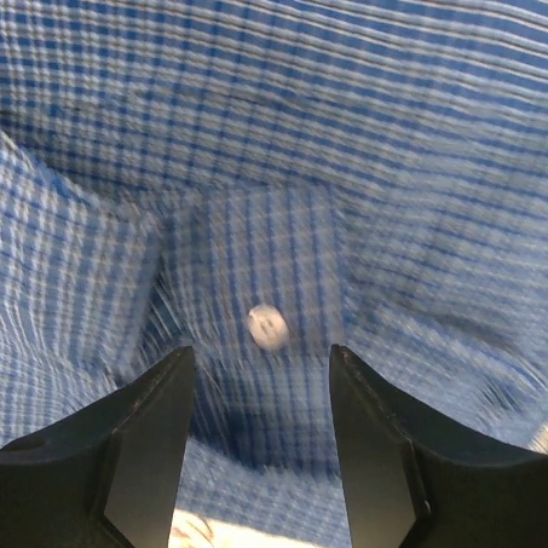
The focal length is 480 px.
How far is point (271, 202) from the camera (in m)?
0.180
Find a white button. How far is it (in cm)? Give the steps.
Location: (265, 324)
Endpoints: (252, 336), (284, 318)
Size in the image = √((284 - 252)² + (336 - 318)²) = 37 px
Actual size ≈ 1.5 cm
Distance from the camera = focal length · actual size / size in the image = 480 · 1.5 / 37 = 19.5 cm
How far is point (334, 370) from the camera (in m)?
0.135
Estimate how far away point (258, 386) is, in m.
0.210
